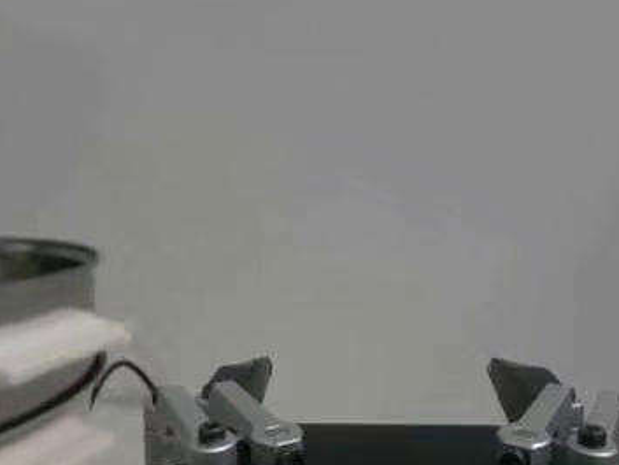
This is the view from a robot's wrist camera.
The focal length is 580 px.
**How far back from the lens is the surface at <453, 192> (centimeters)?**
55 cm.

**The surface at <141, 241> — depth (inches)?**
27 in.

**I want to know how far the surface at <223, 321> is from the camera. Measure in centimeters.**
65 cm.

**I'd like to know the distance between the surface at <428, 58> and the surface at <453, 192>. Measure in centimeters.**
13 cm.

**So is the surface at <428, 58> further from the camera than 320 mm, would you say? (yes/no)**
Yes.

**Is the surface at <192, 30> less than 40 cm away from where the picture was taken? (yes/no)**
No.

